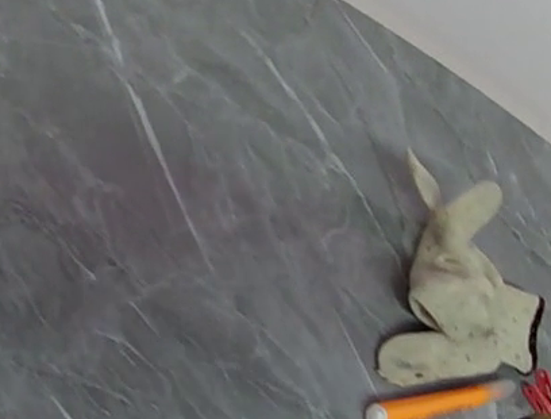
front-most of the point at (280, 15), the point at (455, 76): The point at (280, 15).
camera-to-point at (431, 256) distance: 15.2 inches.
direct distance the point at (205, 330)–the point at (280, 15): 10.9 inches.
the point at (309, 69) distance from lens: 17.2 inches.
